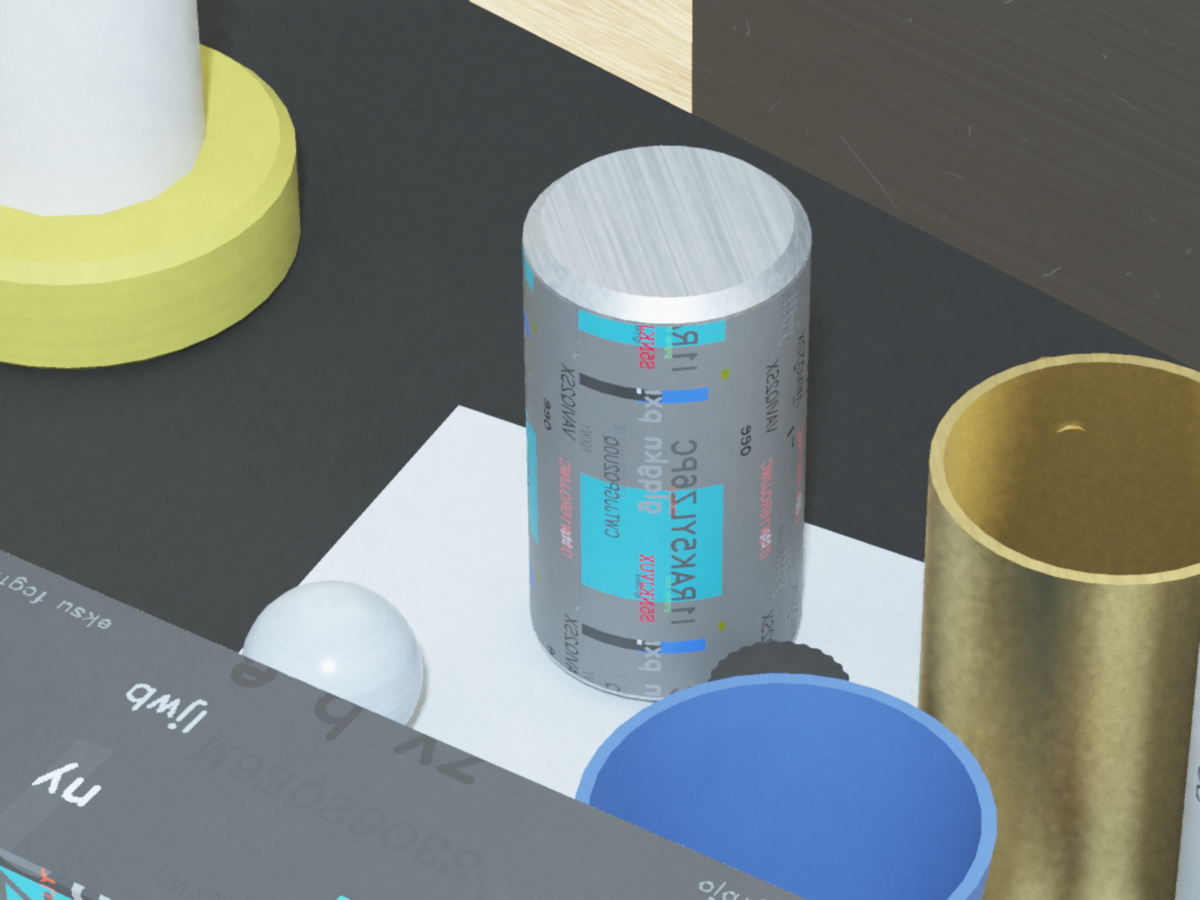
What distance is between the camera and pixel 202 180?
1.278 metres

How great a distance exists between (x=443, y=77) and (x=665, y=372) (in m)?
0.292

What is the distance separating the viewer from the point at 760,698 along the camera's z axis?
1014mm

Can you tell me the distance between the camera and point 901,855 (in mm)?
1022

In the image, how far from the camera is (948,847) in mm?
1005

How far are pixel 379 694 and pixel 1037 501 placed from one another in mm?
158

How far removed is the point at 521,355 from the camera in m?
1.277

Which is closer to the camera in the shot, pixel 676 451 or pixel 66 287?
pixel 676 451

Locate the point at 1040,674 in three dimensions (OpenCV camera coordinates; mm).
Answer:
(95, 48, 1051)

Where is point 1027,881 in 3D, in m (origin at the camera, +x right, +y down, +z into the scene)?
(0.095, 0.096, 1.090)

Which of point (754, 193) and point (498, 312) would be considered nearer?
point (754, 193)

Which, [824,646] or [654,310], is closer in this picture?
[654,310]

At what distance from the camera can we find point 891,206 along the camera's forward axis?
166.3 centimetres

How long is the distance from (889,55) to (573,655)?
50.2 cm

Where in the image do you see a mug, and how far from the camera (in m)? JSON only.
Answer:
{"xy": [1067, 643], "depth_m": 1.043}

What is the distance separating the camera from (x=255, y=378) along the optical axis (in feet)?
4.168

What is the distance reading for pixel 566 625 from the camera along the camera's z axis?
116.4 cm

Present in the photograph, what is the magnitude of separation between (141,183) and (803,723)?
0.323 metres
